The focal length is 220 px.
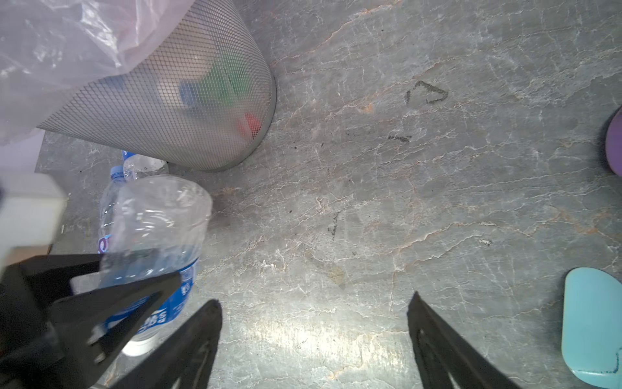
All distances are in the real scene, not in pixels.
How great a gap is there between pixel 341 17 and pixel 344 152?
8.20 inches

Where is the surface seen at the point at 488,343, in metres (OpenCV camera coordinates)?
(0.175, 0.148, 0.219)

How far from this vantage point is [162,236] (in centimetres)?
19.2

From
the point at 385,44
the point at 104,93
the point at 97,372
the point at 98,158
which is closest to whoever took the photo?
the point at 97,372

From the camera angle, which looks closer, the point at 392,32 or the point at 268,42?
the point at 392,32

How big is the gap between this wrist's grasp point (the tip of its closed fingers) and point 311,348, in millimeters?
220

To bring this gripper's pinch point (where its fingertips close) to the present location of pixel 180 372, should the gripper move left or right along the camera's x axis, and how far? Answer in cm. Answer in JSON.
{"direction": "left", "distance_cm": 4.1}

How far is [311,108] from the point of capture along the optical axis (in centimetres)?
32.9

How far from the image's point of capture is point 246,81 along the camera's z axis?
0.892 feet

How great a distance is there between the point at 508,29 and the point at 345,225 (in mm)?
302

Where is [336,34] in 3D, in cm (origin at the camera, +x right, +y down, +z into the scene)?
(3.4, -22.2, 34.0)

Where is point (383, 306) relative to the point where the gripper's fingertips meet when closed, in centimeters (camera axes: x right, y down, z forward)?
(8.1, 7.8, 15.9)

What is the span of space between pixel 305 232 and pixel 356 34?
11.21 inches

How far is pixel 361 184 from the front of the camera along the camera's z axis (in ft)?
0.938

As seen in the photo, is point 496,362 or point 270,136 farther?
point 270,136

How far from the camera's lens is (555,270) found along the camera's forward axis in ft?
0.702

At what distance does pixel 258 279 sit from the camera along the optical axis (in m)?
0.305

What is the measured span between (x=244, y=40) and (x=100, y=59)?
170 mm

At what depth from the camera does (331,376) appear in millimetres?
256

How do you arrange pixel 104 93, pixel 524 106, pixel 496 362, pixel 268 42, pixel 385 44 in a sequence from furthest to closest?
pixel 268 42, pixel 385 44, pixel 524 106, pixel 496 362, pixel 104 93

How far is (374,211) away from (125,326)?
255 millimetres

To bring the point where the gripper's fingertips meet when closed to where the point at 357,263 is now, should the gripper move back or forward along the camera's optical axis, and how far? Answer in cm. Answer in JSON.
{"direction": "forward", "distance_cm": 17.5}

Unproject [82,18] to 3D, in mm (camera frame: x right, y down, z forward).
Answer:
(-124, -84, 117)

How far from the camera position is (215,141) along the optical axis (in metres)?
0.284

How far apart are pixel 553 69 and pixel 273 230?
1.248 ft

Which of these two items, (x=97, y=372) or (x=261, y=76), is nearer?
(x=97, y=372)

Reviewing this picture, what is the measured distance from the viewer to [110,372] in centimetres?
35.2
